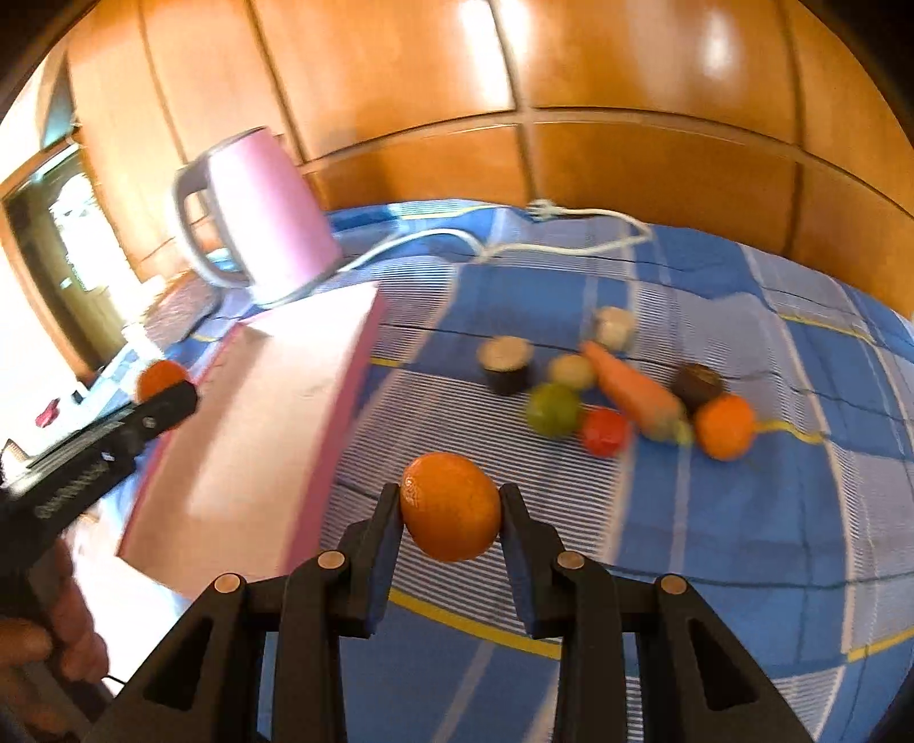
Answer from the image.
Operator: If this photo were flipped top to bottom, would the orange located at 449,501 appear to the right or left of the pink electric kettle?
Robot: right
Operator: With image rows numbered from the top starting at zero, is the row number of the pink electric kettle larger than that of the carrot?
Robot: no
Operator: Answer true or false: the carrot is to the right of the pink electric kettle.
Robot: true
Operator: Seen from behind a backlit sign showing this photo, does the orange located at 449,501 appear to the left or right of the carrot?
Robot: right
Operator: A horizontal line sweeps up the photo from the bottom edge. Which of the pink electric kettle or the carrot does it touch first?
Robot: the carrot
